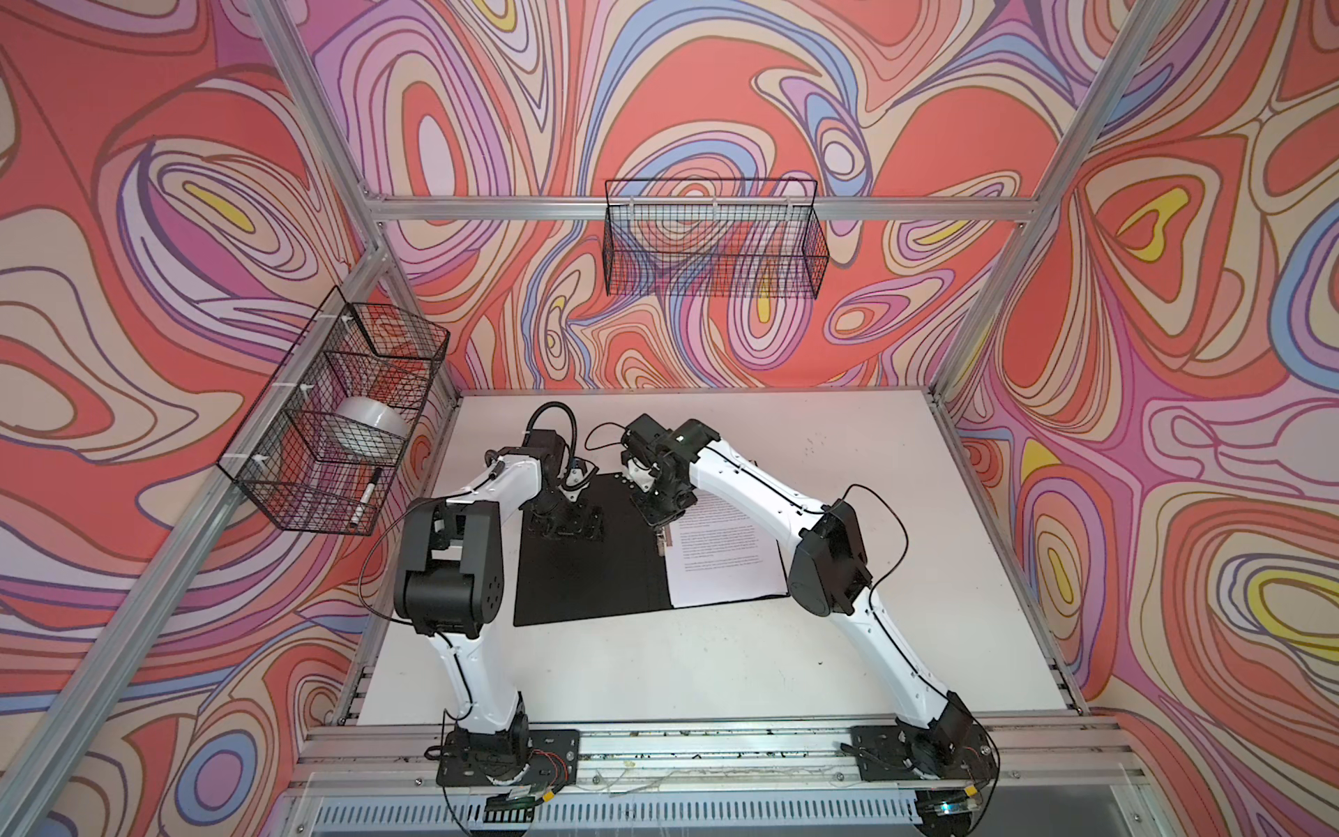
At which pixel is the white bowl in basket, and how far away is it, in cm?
(389, 430), 72.1 cm
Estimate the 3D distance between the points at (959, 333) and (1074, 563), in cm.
54.4
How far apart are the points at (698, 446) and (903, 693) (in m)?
0.408
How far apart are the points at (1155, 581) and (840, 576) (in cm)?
47.3
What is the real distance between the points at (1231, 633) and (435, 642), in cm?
92.5
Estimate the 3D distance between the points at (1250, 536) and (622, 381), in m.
1.070
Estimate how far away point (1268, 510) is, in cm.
57.4
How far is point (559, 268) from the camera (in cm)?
103.4
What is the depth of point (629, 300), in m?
1.094
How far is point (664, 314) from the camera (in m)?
1.127
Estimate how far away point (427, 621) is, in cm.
52.4
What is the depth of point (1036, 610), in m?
0.948
